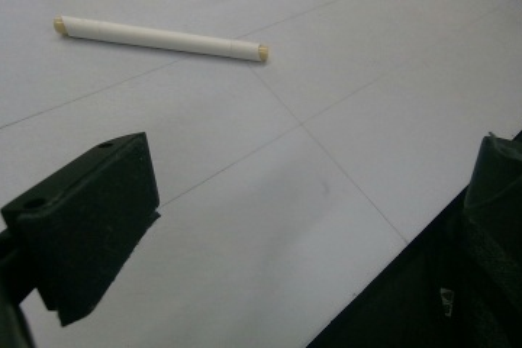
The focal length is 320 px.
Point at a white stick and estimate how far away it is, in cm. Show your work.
Location: (81, 28)
Edge pixels: (53, 24), (267, 54)
Apparent span = sqrt((267 - 53)^2 + (54 - 24)^2) = 216 px
True span ≈ 14.6 cm
Depth = focal length * true span / apparent span = 320 * 14.6 / 216 = 21.6 cm
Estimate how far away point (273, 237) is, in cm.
18.4
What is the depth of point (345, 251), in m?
0.189
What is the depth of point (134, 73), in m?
0.217
